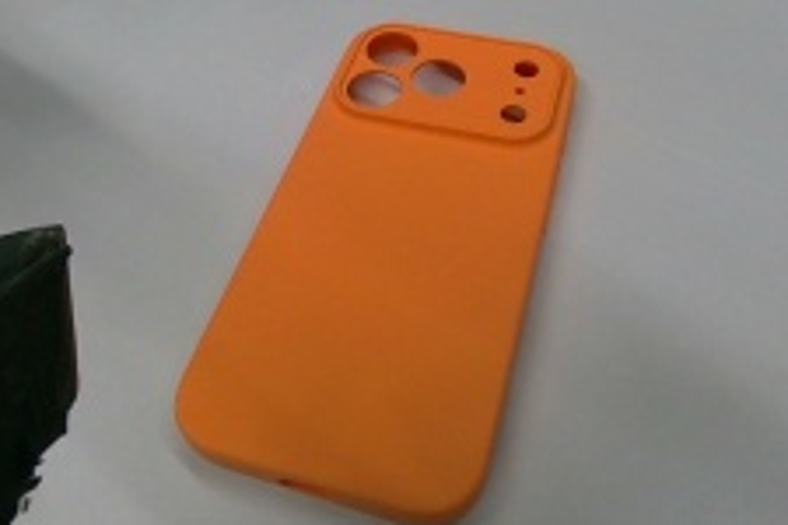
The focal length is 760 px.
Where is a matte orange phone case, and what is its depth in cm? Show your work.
Pixel: (390, 281)
Opposite edges: (263, 220), (527, 301)
Size in the image = √((527 - 263)² + (301 - 220)²) = 276 px
Actual size ≈ 7.4 cm
Depth = focal length · actual size / size in the image = 760 · 7.4 / 276 = 20.4 cm
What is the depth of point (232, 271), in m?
0.21
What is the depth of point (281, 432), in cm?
17.1
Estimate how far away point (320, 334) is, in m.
0.19
